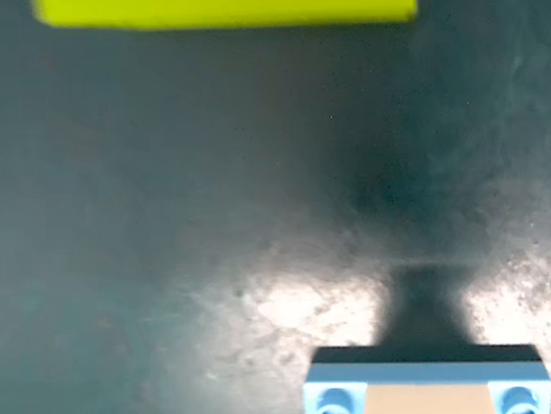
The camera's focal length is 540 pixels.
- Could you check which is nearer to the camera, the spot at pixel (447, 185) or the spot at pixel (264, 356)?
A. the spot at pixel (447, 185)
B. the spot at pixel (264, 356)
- A
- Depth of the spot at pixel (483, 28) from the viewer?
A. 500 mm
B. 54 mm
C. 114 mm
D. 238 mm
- C
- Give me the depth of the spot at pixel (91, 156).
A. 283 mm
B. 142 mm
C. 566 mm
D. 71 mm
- B
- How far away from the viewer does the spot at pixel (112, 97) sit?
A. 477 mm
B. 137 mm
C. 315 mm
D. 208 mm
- B
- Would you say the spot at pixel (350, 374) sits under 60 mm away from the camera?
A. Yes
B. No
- B
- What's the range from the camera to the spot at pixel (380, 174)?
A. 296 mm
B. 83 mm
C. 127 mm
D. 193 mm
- C
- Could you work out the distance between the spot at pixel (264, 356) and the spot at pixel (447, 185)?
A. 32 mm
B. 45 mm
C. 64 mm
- C
